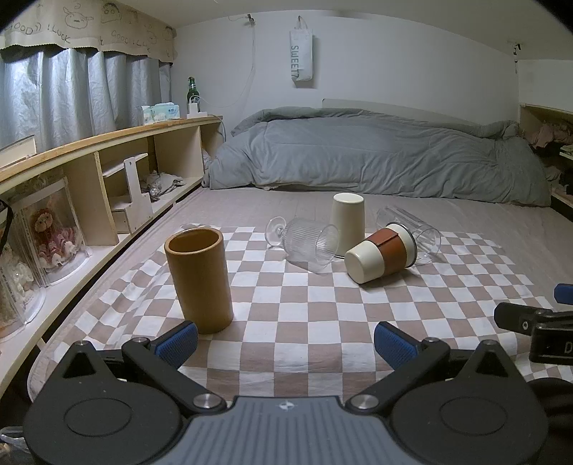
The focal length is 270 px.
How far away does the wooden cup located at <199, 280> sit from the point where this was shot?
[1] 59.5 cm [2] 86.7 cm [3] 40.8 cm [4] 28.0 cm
4

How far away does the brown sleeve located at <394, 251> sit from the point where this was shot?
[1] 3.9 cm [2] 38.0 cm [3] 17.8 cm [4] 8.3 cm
2

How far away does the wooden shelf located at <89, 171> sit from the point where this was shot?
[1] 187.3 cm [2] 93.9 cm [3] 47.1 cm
3

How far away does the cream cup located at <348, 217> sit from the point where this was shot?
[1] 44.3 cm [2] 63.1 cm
1

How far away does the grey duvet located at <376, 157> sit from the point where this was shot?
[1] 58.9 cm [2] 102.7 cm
2

